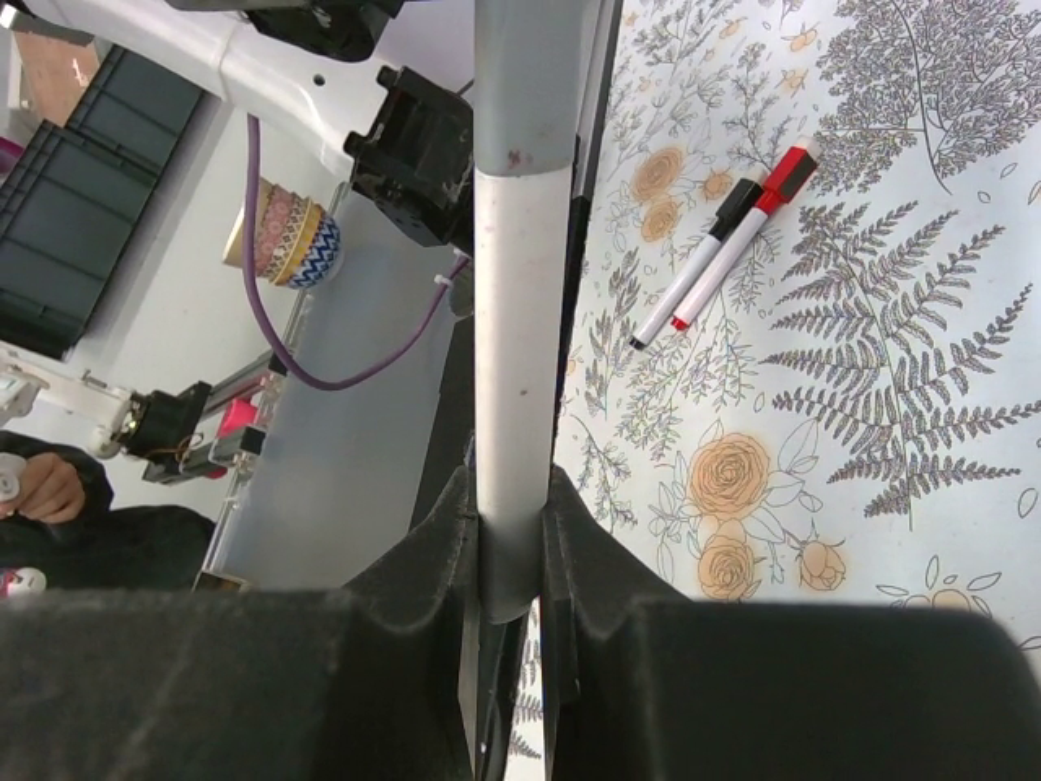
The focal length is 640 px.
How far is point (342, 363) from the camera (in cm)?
68.7
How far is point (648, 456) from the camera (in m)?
0.320
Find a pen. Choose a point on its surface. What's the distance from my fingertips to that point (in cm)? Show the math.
Where the fingertips would meet: pixel (515, 480), depth ~ 14.9 cm
Pen: pixel (786, 179), depth ~ 30.8 cm
Forward = object depth - fingertip depth = 30.8 - 14.9 = 15.9 cm
Right of the fingertips ~ 13.0 cm
Down from the fingertips ~ -12.5 cm
Straight-line distance = sqrt(forward**2 + right**2 + down**2) = sqrt(15.9**2 + 13.0**2 + (-12.5)**2) = 24.0 cm
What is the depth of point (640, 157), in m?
0.426
